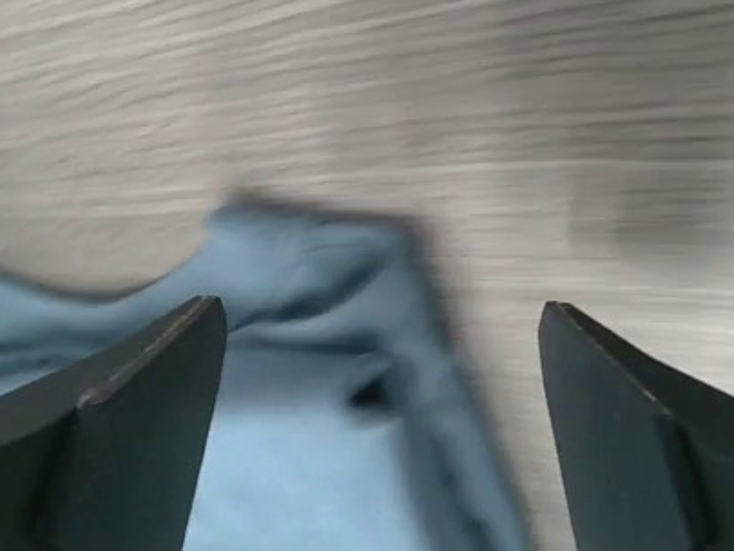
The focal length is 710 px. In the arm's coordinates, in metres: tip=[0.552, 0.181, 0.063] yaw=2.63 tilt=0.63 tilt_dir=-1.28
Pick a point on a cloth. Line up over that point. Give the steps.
Cloth: pixel (296, 484)
Going straight down, the gripper lands at: (453, 236)
Error right in the picture ~ -0.042 m
Error up in the picture ~ -0.089 m
Picture right, in the arm's axes = (cos(yaw), sin(yaw)) = (cos(2.63), sin(2.63)) = (-0.872, 0.490)
Picture up, in the arm's axes = (-sin(yaw), cos(yaw)) = (-0.490, -0.872)
Move = error right * picture right + error up * picture up = -0.042 * (-0.872, 0.490) + (-0.089) * (-0.490, -0.872) = (0.080, 0.057) m
Goal = tip + move = (0.552, 0.181) + (0.080, 0.057) = (0.632, 0.238) m
Distance to move = sqrt(0.080**2 + 0.057**2) = 0.098 m
Lined up before moving (within 0.02 m)? 0.098 >= 0.02, so no
